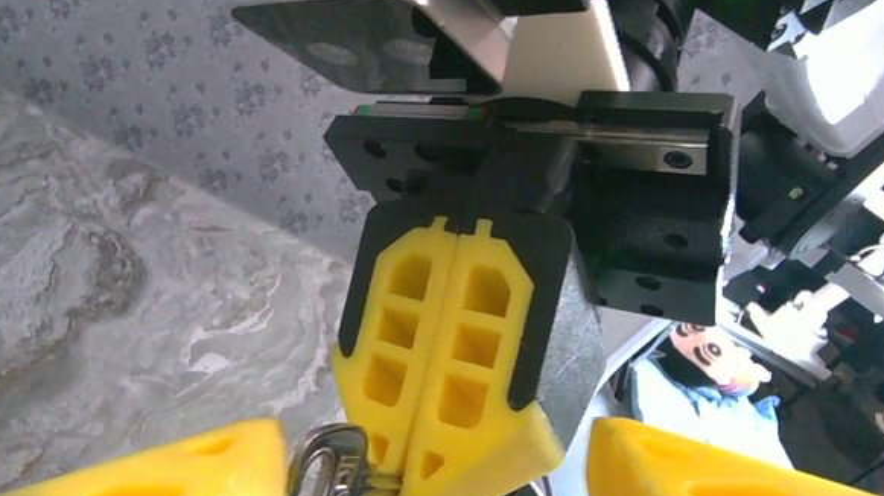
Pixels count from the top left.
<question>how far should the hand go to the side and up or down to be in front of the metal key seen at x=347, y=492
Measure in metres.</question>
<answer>About 0.016 m left and 0.017 m down.</answer>
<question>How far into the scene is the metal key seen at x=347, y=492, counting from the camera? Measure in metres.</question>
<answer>Maybe 0.107 m.</answer>
